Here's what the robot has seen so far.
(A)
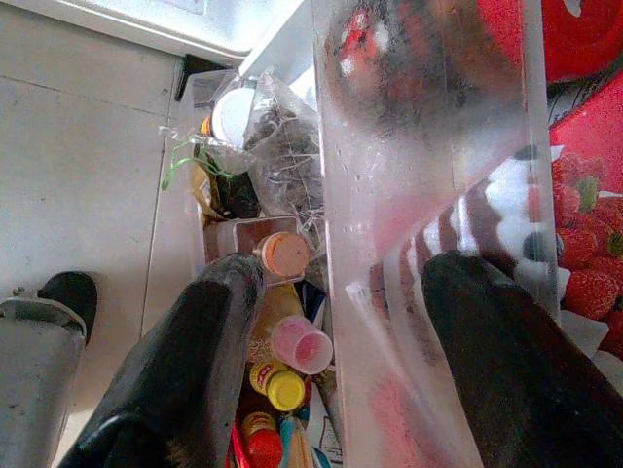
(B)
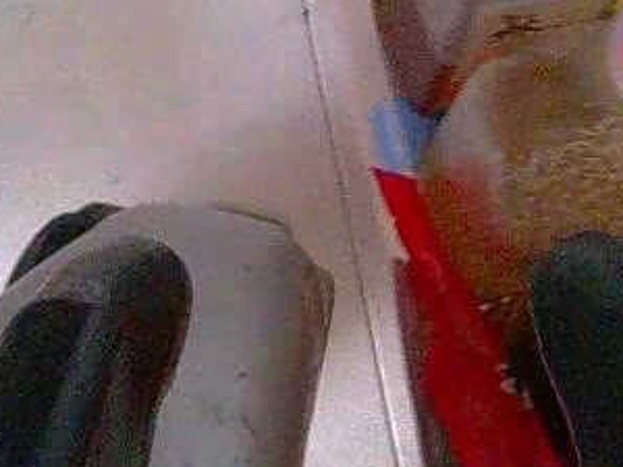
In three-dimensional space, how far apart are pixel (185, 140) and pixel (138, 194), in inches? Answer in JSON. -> {"value_in": 2.0}
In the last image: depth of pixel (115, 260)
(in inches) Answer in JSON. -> {"value_in": 3.7}
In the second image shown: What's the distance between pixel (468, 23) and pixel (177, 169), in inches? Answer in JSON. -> {"value_in": 14.0}
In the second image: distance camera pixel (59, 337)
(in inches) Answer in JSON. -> {"value_in": 3.0}
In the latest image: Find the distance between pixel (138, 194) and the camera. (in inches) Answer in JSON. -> {"value_in": 22.7}
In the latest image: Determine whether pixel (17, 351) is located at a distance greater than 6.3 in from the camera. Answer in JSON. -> {"value": false}
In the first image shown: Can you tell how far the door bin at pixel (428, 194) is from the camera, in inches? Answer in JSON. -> {"value_in": 4.6}
